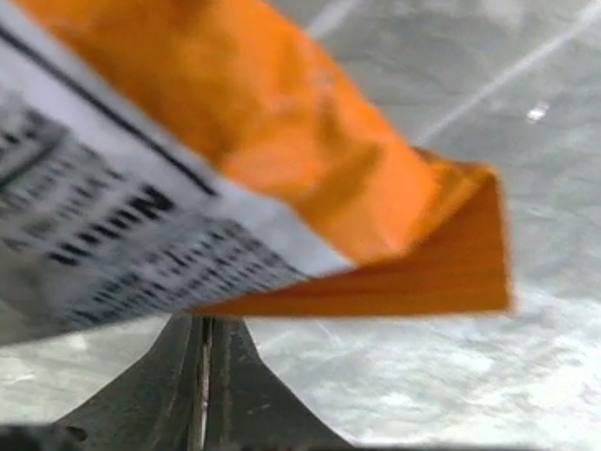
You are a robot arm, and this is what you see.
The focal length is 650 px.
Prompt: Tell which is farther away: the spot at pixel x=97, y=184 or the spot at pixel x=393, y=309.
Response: The spot at pixel x=393, y=309

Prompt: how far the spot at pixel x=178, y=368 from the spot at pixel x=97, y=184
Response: ~6.3cm

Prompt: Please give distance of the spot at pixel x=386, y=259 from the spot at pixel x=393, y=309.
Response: ~0.5cm

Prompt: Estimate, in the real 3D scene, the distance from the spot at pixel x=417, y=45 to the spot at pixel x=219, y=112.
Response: ~7.8cm

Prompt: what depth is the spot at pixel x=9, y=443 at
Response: ~3.2cm

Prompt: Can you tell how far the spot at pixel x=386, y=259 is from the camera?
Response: ~6.6cm

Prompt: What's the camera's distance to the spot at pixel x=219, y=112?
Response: ~4.0cm

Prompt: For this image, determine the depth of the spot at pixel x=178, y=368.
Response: ~9.9cm

